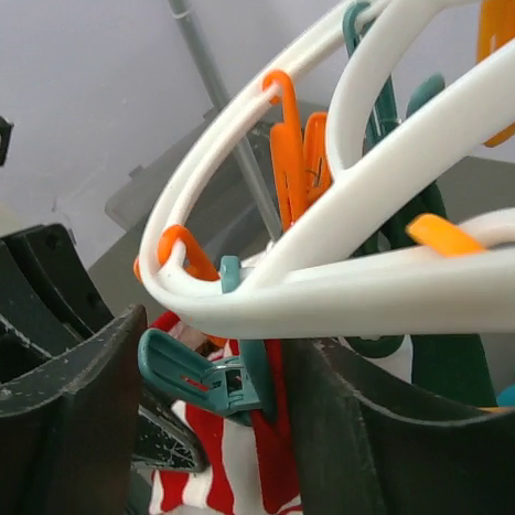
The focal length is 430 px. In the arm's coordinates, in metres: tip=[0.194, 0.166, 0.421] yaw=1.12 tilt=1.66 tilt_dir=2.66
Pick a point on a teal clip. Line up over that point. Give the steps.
Teal clip: pixel (197, 374)
Spot straight below the gripper: (214, 312)
Offset right in the image ~ -0.008 m
Offset up in the image ~ -0.018 m
Image right, in the arm's axes = (cos(yaw), sin(yaw)) = (cos(1.12), sin(1.12)) = (0.436, 0.900)
Image up, in the arm's axes = (-sin(yaw), cos(yaw)) = (-0.900, 0.436)
Move = offset right * image right + offset up * image up = -0.008 * (0.436, 0.900) + (-0.018) * (-0.900, 0.436) = (0.013, -0.015) m
New position = tip + move = (0.194, 0.166) + (0.013, -0.015) = (0.207, 0.151) m
Length of the move = sqrt(0.013**2 + (-0.015)**2) = 0.01985 m
Lined up already (within 0.02 m)? 0.01985 < 0.02, so yes
